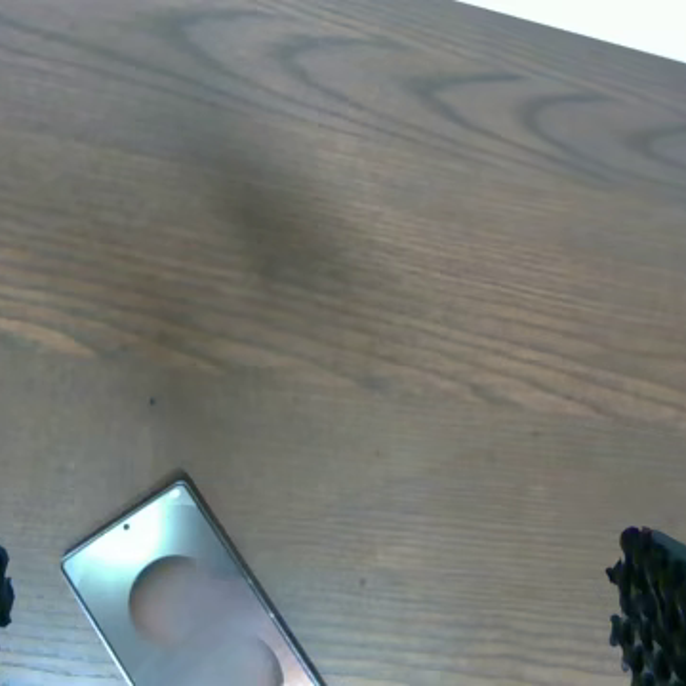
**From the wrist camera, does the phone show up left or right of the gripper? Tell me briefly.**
Left, as far as I can tell.

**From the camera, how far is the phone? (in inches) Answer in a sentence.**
It's about 13.0 inches away.

